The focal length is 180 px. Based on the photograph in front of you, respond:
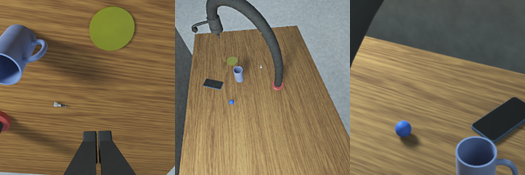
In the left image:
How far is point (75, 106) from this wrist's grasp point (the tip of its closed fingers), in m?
0.395

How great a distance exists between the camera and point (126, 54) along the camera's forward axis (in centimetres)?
41.0

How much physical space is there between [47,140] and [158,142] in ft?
1.281

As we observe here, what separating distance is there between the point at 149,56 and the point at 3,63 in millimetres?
313

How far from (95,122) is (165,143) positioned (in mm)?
280

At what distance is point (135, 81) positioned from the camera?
459 millimetres

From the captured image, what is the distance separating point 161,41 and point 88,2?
176mm

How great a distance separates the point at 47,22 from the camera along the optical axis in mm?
363

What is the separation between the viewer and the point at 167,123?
0.571 meters

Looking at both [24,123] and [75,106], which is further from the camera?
[24,123]

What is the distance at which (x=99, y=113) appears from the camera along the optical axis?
1.775 feet

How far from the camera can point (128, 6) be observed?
342mm

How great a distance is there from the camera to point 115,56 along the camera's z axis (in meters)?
0.412

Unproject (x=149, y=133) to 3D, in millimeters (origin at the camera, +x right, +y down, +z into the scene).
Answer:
(207, 154, 603)

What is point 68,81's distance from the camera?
0.462m

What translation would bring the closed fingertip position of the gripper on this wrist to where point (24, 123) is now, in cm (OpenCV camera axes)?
(-20.7, 7.9, 44.4)

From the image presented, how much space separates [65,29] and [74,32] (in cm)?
1.8

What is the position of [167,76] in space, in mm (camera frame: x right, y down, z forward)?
(200, -29, 448)

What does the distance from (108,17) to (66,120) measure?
0.336m

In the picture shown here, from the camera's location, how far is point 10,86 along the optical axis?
0.472 metres

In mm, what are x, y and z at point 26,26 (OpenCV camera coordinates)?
(-124, -124, 369)
